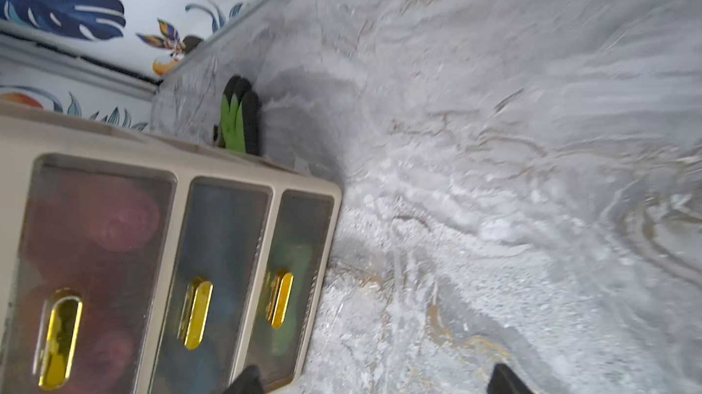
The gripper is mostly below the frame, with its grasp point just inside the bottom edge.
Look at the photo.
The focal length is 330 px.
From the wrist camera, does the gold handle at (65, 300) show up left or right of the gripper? Hmm, left.
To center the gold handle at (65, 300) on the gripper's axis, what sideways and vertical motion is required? It's 167mm left and 36mm down in the gripper's frame.
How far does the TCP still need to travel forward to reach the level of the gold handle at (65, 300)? Around 70mm to go.
